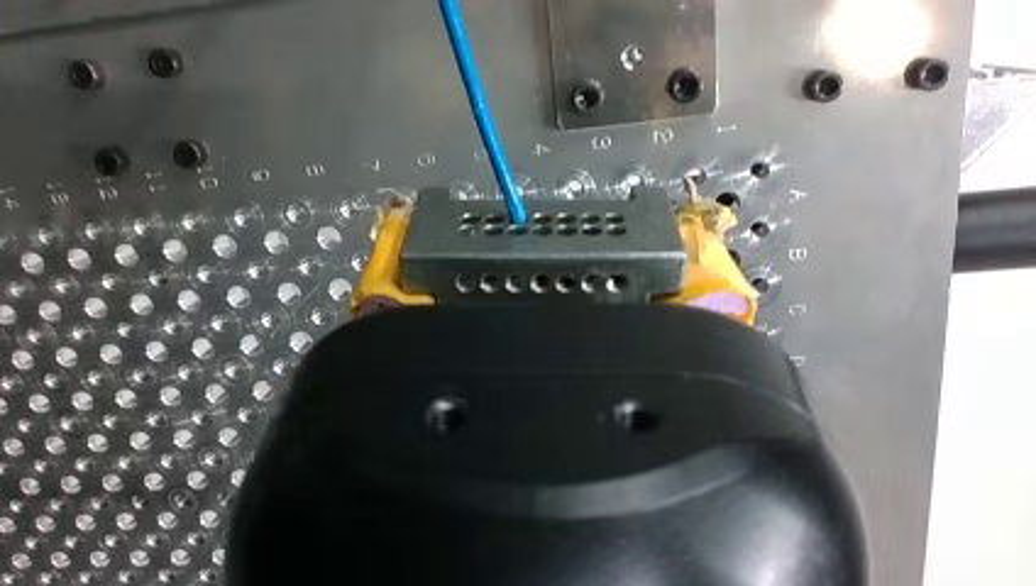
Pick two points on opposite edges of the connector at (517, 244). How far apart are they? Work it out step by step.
True size ≈ 4.8 cm
Edges: (404, 244), (680, 244)
Size in pixels = 680 - 404 = 276 px
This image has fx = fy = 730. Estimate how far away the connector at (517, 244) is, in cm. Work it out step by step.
Distance from the camera = focal length · true size / size in pixels = 730 · 4.8 / 276 = 12.7 cm
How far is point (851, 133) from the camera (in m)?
0.235
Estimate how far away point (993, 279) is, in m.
0.262
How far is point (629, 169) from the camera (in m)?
0.248
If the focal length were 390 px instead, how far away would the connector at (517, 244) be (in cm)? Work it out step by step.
Distance from the camera = focal length · true size / size in pixels = 390 · 4.8 / 276 = 6.8 cm
